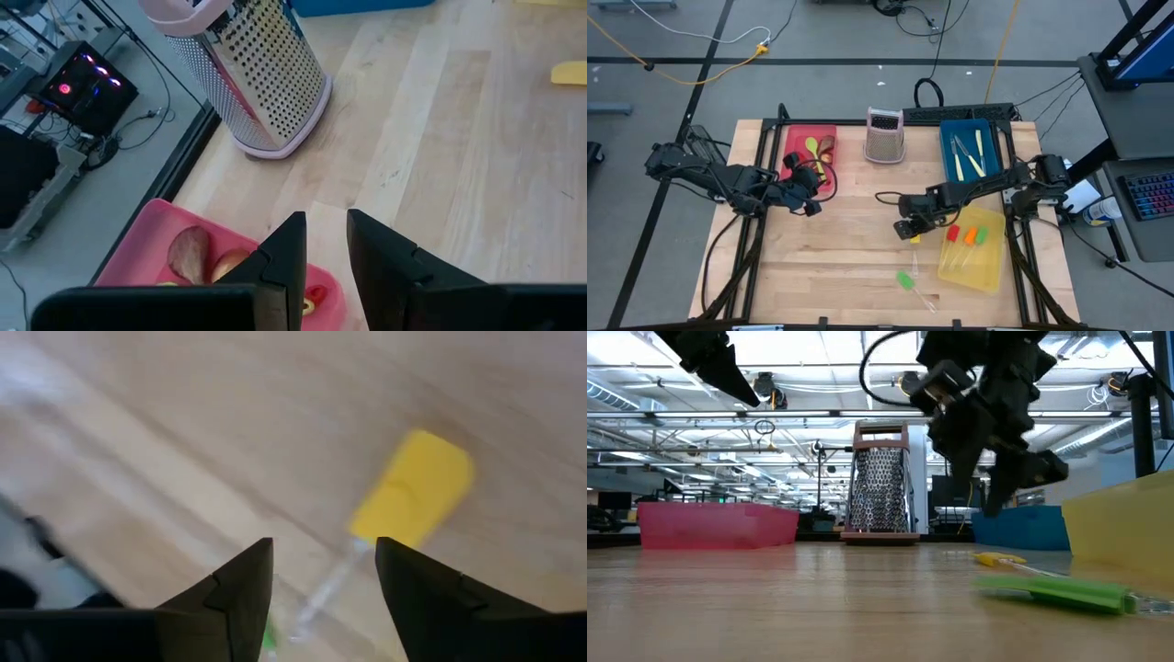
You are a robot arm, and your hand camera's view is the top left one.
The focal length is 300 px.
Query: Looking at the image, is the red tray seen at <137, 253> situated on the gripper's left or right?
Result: Left
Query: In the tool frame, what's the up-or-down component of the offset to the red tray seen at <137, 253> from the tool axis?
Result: 17.8 cm down
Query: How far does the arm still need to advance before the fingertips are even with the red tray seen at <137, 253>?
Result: About 22.4 cm
